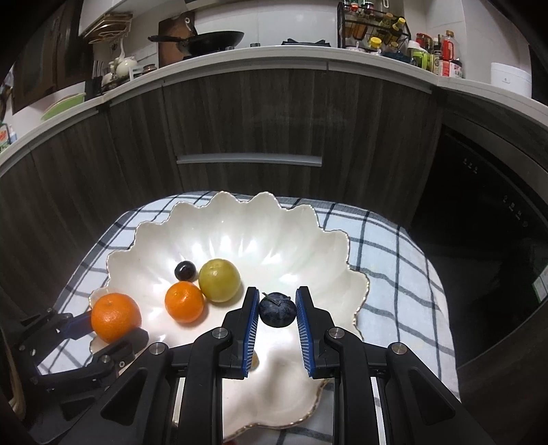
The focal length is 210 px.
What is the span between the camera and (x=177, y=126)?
0.661 meters

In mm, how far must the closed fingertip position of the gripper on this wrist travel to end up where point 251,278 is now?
128

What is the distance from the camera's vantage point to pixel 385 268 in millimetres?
255

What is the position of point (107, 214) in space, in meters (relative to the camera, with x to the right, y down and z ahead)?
(-0.824, -0.106, 0.776)

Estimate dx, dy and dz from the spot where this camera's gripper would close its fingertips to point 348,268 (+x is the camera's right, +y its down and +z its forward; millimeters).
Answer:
(67, -5, 65)

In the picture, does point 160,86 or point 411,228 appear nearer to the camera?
point 160,86

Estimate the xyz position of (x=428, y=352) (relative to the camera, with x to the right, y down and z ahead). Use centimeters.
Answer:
(16.5, 12.8, 16.0)

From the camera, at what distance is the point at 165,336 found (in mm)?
189

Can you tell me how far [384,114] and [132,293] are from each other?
76.1cm

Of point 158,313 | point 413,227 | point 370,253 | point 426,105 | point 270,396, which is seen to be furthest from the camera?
point 413,227

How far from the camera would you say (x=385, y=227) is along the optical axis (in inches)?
12.55

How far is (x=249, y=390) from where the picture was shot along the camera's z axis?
15.0 centimetres

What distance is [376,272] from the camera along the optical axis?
9.92 inches

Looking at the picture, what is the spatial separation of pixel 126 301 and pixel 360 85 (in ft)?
2.373

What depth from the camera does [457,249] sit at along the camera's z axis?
1.414ft

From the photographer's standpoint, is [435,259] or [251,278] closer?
[251,278]

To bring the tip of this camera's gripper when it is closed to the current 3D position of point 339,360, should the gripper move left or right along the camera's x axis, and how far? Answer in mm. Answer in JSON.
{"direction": "right", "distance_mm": 20}

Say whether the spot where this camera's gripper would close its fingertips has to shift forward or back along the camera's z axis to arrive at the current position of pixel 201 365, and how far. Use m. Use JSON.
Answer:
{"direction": "back", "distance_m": 0.075}

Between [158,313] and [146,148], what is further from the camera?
[146,148]

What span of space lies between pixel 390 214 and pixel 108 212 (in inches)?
50.59

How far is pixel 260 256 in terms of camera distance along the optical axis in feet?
0.894

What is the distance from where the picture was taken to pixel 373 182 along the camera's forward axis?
27.63 inches

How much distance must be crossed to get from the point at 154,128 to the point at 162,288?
0.753 metres

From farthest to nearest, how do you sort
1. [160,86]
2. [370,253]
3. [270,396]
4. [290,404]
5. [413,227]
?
[413,227], [160,86], [370,253], [270,396], [290,404]

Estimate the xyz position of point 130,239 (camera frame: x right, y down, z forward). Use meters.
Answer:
(-0.260, 0.006, 0.310)

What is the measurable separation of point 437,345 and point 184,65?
902 mm
